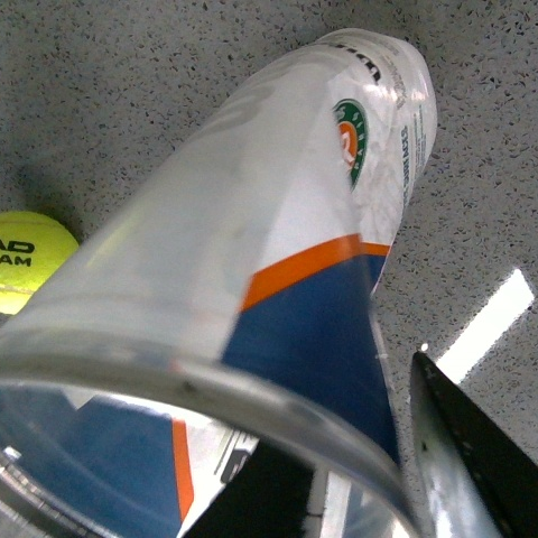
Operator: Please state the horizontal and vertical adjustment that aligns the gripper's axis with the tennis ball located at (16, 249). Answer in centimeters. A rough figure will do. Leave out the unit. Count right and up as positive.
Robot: -19, -5
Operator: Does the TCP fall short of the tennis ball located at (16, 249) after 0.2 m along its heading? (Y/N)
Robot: N
